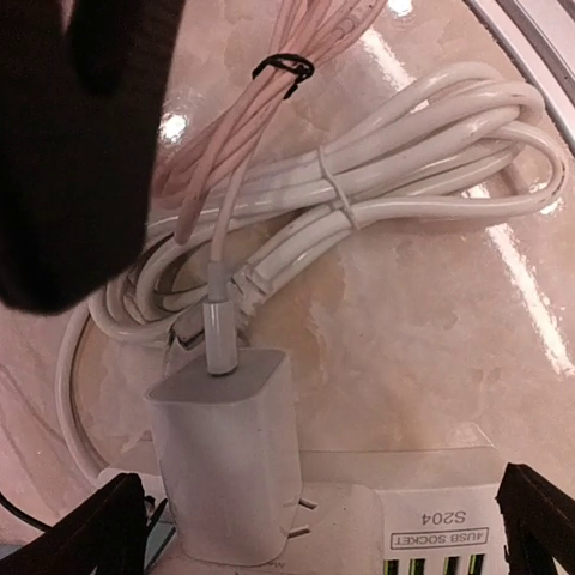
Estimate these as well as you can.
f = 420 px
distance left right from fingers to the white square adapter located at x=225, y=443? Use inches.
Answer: Around 0.8 in left.
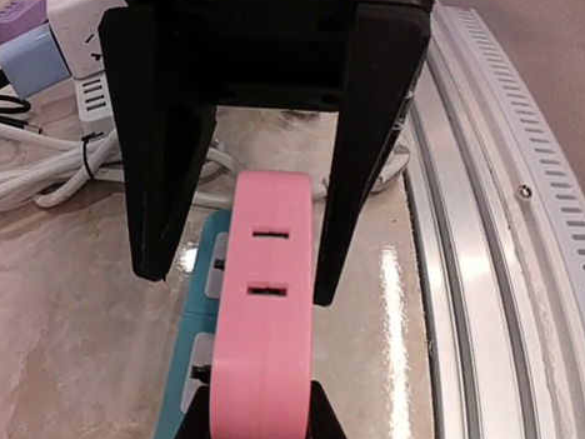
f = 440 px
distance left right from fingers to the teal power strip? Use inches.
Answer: Around 0.8 in left.
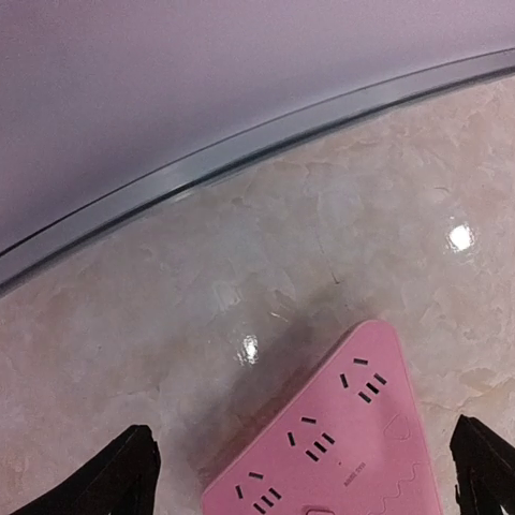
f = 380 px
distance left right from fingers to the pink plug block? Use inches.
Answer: Around 0.9 in right.
